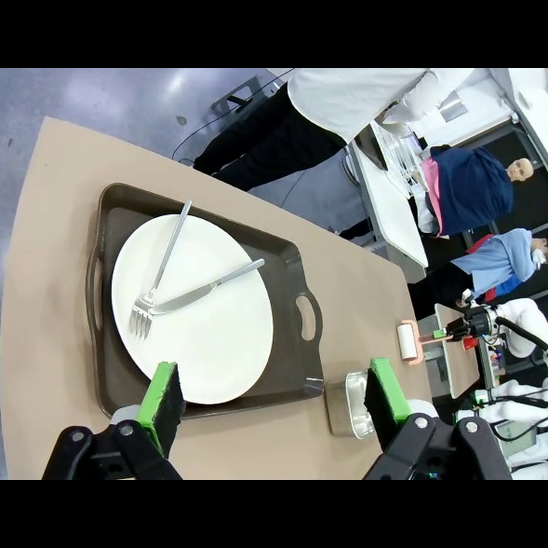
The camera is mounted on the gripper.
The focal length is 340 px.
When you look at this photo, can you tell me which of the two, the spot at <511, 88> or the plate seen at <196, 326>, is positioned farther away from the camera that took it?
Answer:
The spot at <511, 88>.
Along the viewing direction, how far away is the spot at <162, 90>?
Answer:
About 1.81 m.
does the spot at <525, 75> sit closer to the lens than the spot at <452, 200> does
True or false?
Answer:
False.
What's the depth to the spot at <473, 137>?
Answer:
About 3.63 m.
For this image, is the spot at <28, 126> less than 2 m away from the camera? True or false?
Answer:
True.
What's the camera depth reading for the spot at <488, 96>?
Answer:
About 3.42 m.
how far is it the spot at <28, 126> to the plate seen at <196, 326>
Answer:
About 1.37 m.
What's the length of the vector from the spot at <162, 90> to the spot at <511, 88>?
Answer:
About 4.00 m.
